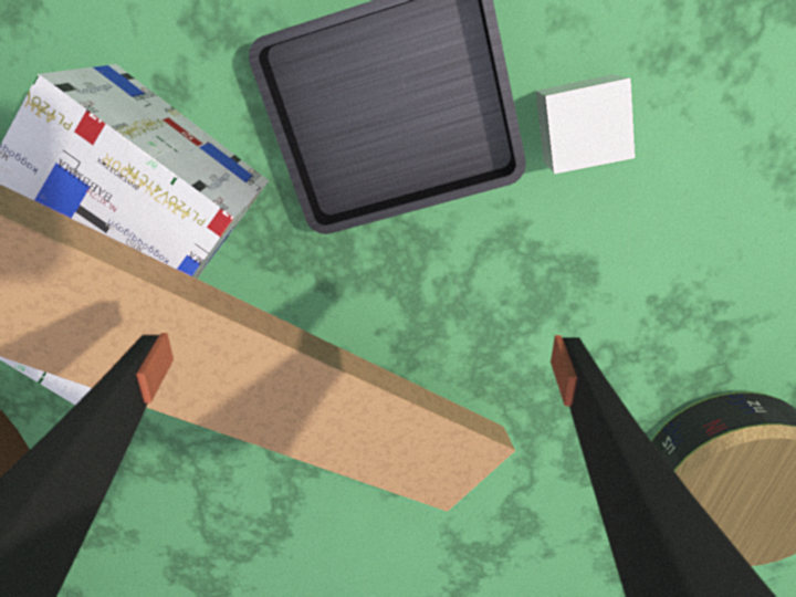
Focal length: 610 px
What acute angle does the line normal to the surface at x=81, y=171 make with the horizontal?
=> 90°
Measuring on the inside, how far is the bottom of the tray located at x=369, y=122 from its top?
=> 0.6 inches
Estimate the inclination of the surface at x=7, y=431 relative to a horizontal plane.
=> 89°
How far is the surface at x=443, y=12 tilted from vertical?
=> 90°
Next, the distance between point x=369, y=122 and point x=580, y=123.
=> 3.3 inches
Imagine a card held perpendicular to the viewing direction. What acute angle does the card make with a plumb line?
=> 66°
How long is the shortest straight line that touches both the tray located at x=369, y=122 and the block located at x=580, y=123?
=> 0.4 inches
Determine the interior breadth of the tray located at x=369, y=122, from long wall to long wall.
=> 2.8 inches
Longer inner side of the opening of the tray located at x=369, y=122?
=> 3.3 inches
